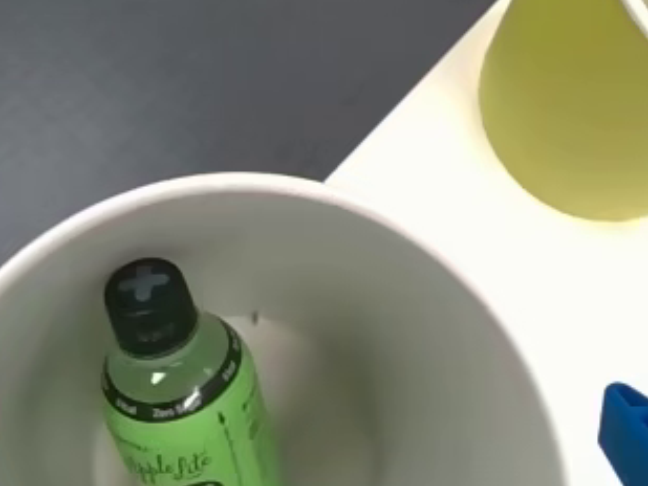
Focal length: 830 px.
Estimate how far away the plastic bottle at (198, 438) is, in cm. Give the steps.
True size ≈ 6.1 cm
Endpoints: (123, 458), (269, 421)
Size in pixels = √((269 - 123)² + (458 - 421)²) = 151 px
Distance from the camera = focal length · true size / size in pixels = 830 · 6.1 / 151 = 33.5 cm
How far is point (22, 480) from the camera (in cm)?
33.8
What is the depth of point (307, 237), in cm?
31.4
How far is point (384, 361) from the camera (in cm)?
40.5
